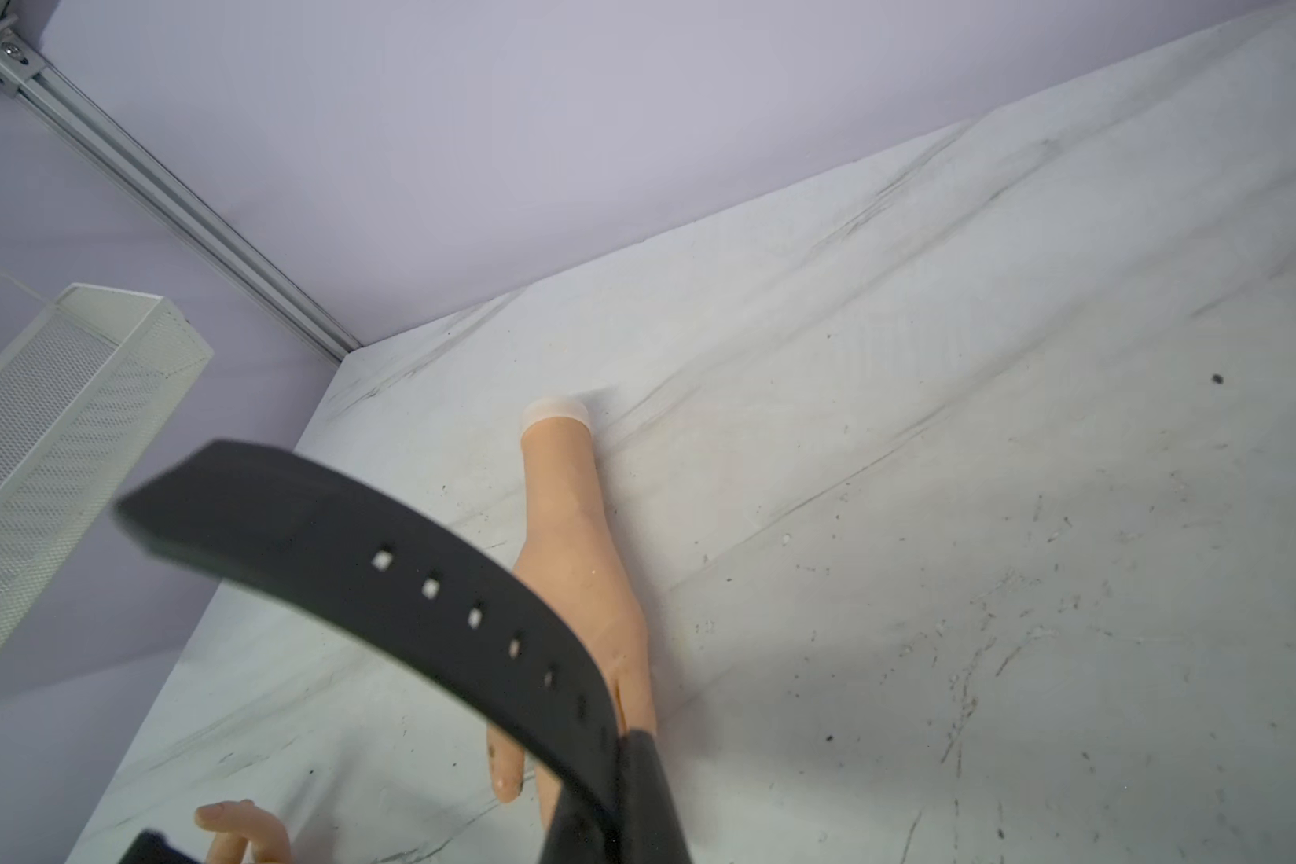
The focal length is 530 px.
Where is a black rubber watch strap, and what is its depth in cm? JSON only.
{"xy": [253, 516], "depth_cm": 6.1}
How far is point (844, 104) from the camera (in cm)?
37.0
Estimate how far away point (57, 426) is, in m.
0.369
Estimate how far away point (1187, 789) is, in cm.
15.7
